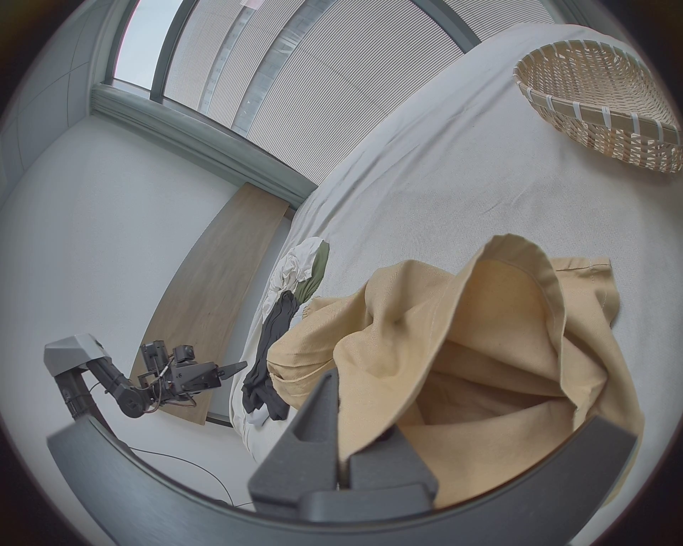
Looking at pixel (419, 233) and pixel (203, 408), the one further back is pixel (203, 408).
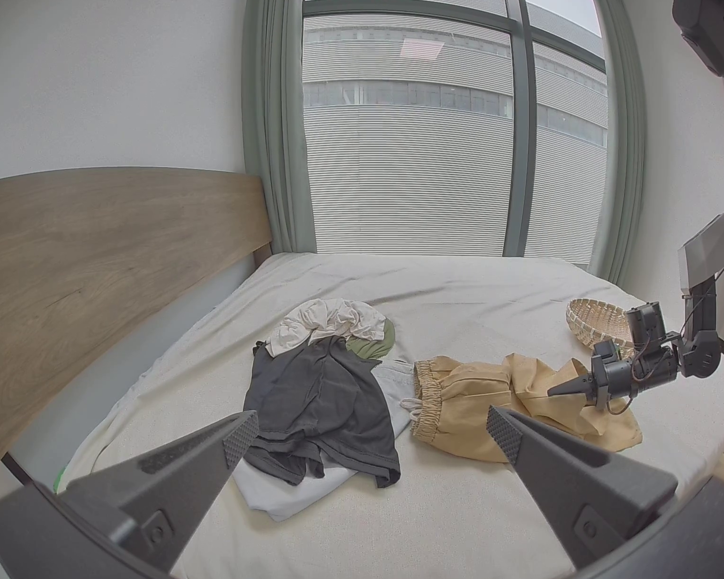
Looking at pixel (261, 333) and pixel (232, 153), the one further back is pixel (232, 153).
